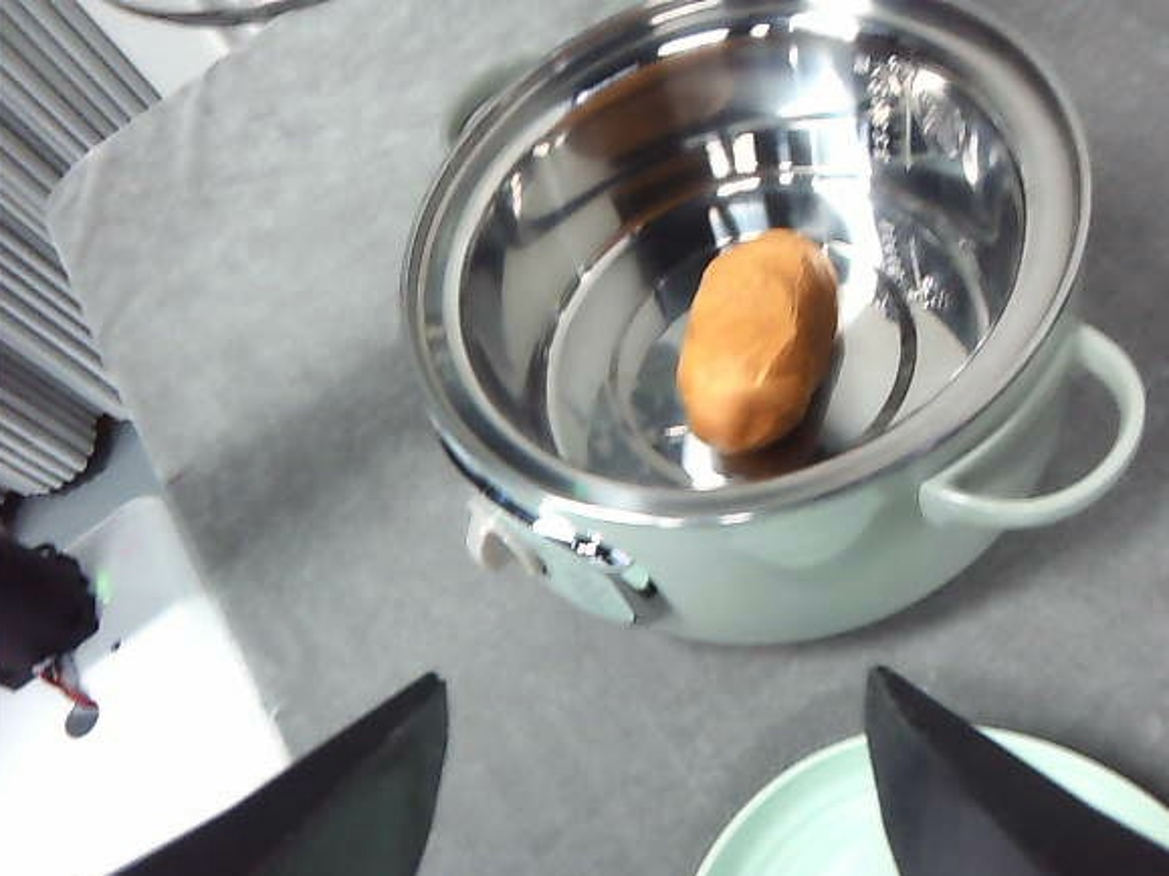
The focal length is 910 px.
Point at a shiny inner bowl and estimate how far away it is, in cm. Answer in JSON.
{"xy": [889, 132], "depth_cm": 36.2}
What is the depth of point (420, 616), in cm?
43.8
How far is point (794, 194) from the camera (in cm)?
41.0
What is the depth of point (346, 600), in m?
0.453
